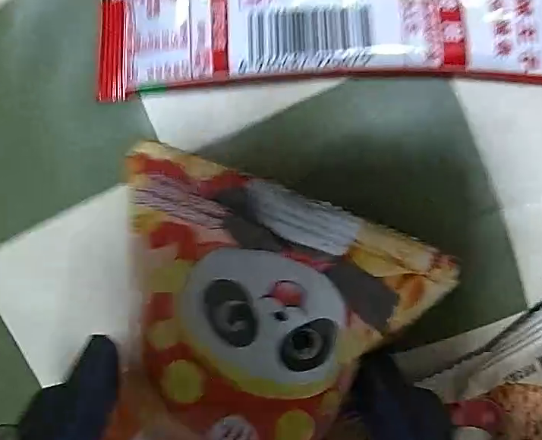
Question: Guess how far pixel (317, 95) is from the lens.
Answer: 12.0 cm or so.

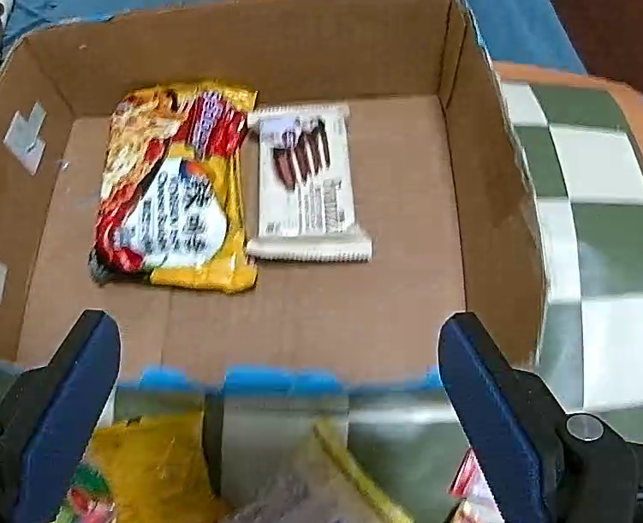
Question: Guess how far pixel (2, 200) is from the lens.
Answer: 32.4 cm or so.

